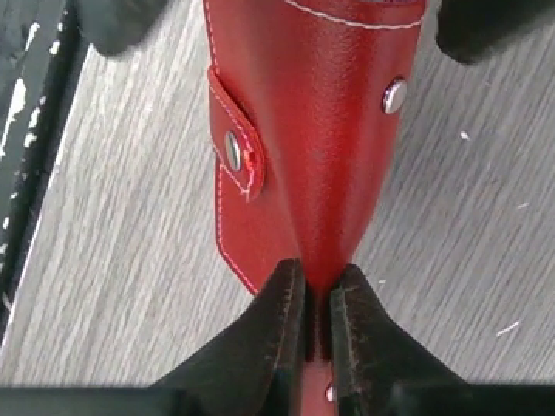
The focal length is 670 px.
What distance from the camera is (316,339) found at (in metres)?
0.097

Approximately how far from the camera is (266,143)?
0.422 ft

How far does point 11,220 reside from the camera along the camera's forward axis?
9.80 inches

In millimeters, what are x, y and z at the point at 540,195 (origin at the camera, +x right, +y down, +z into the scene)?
(92, -4, 228)

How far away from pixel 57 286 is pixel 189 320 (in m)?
0.050

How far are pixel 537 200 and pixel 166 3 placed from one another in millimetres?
177

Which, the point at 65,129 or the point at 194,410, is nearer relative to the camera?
the point at 194,410

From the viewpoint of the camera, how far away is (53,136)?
24.0 cm

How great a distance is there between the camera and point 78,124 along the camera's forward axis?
0.235m

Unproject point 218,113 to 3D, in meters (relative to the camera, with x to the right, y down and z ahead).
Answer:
(-0.013, -0.021, 0.149)

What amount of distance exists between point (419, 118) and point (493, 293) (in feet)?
0.234

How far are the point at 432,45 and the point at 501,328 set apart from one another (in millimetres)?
108

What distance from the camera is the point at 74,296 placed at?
257 mm

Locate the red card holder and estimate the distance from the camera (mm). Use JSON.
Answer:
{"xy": [314, 112], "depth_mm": 112}

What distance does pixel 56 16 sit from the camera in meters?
0.223

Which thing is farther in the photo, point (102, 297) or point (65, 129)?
point (102, 297)

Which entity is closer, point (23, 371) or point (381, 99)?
point (381, 99)

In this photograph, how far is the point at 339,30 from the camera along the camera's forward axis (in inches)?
4.02
